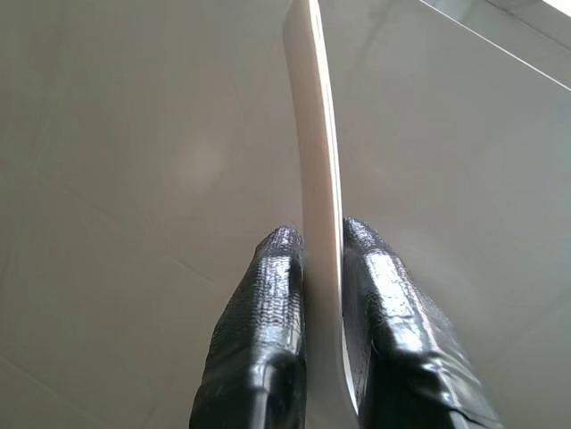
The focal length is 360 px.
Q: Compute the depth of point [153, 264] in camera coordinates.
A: 30.2cm
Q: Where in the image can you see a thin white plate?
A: [317, 134]
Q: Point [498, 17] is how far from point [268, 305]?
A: 30.1cm
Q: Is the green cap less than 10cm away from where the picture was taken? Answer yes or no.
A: Not in frame
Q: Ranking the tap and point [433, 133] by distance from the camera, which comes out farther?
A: Not found
